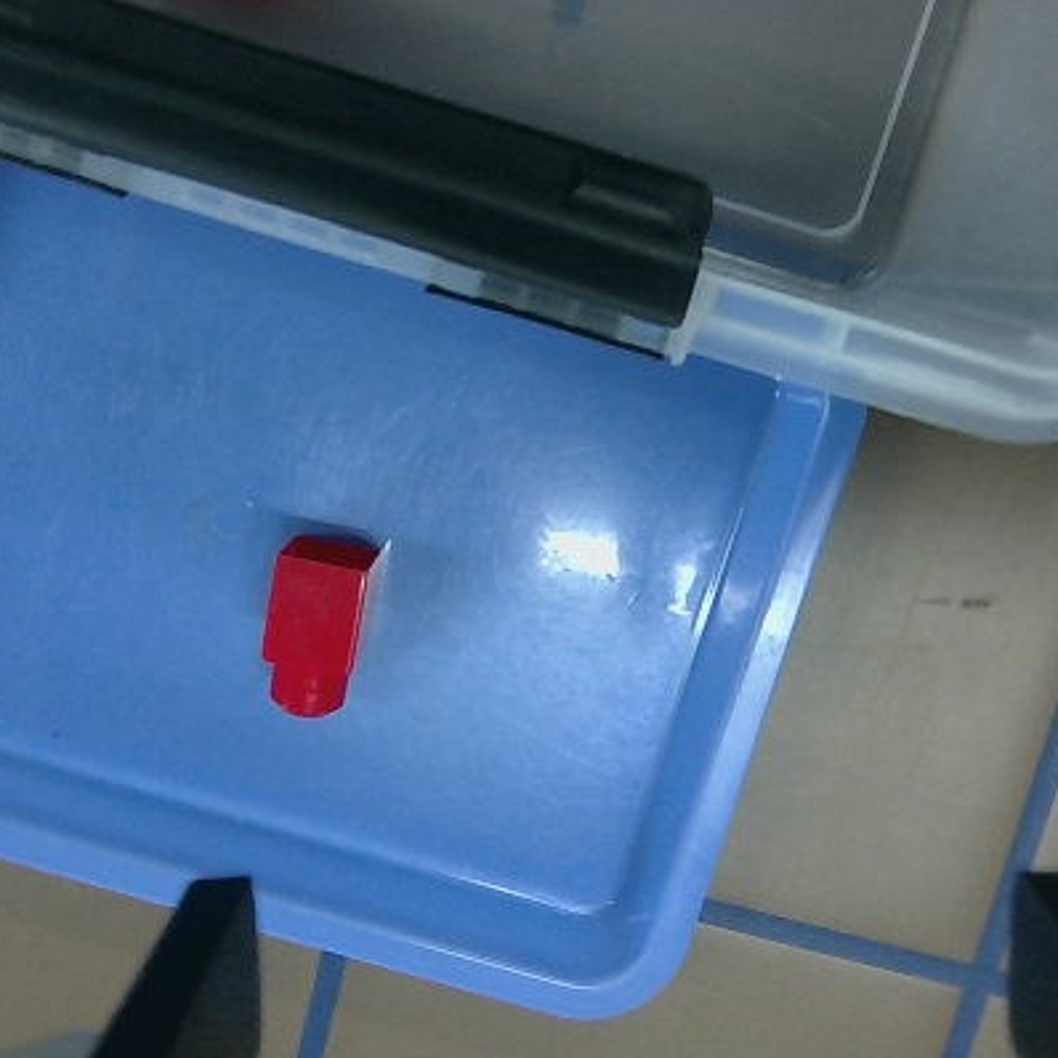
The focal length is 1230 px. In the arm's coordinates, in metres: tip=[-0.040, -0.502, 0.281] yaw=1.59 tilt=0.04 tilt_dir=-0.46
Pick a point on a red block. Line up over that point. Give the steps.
Red block: at (320, 578)
Going straight down, the gripper lands at: (593, 501)
Gap right in the image ≈ -0.091 m
Gap up in the image ≈ -0.020 m
Image right, in the arm's axes = (cos(yaw), sin(yaw)) = (cos(1.59), sin(1.59)) = (-0.019, 1.000)
Image up, in the arm's axes = (-sin(yaw), cos(yaw)) = (-1.000, -0.019)
Move = gap right * image right + gap up * image up = -0.091 * (-0.019, 1.000) + (-0.020) * (-1.000, -0.019) = (0.022, -0.091) m
Goal = tip + move = (-0.040, -0.502) + (0.022, -0.091) = (-0.018, -0.593) m
Distance to move = sqrt(0.022^2 + (-0.091)^2) = 0.094 m
Lined up before the move (within 0.02 m)? 0.094 >= 0.02, so no
